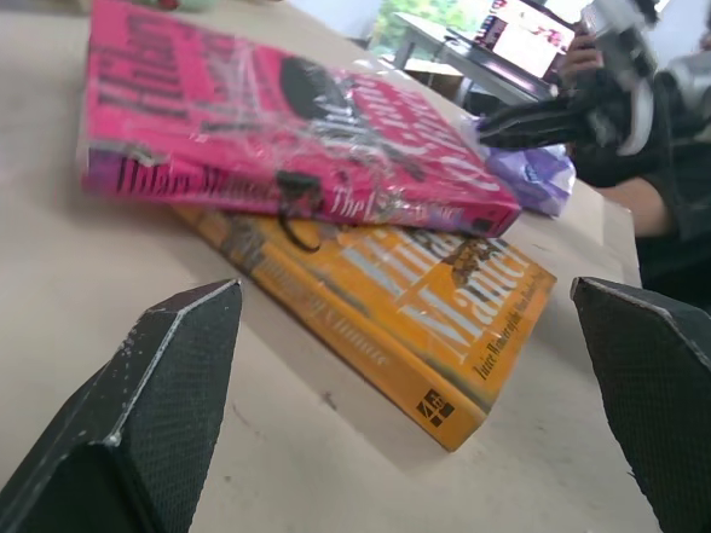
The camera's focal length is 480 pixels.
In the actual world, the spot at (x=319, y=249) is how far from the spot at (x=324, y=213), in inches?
It's about 0.9in.

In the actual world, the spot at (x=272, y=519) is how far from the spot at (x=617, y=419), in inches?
It's about 4.1in.

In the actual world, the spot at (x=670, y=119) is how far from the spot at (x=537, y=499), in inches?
It's about 10.3in.

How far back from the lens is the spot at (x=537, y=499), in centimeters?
Roughly 19.4cm from the viewpoint.

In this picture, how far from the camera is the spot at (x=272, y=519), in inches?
Roughly 5.6in.

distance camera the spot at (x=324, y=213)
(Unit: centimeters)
Roughly 23.1cm.

